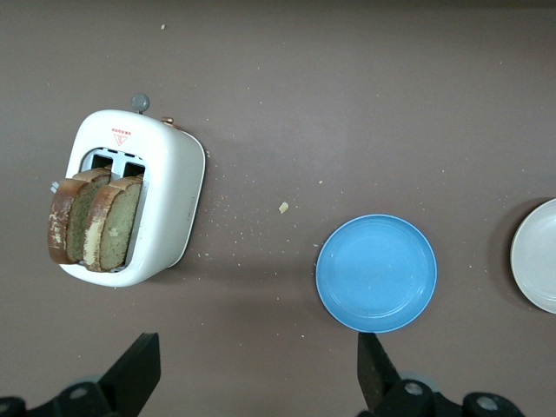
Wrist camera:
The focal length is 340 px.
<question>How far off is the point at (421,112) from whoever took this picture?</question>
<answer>55.4 centimetres</answer>
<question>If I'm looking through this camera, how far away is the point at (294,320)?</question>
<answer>58.2 centimetres</answer>
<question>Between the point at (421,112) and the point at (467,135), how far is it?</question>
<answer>8.6 centimetres</answer>
